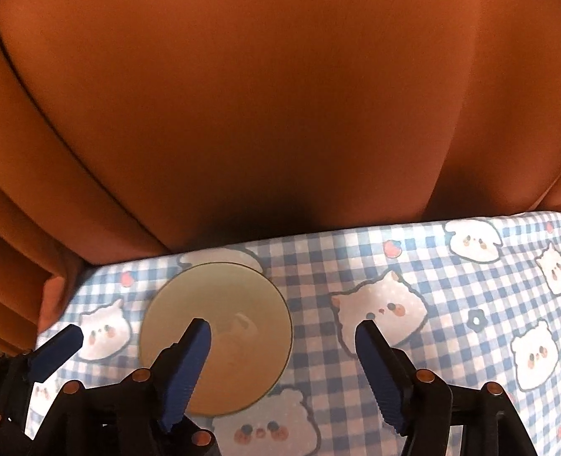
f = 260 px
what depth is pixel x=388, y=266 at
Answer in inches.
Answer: 10.7 inches
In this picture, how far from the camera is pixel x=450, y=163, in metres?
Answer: 0.230 metres
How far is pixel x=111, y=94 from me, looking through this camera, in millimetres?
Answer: 141 millimetres
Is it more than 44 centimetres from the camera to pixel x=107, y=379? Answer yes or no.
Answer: No
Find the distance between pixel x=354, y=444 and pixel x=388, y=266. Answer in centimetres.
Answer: 19.2 centimetres
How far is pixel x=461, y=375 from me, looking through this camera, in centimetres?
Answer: 17.9 centimetres
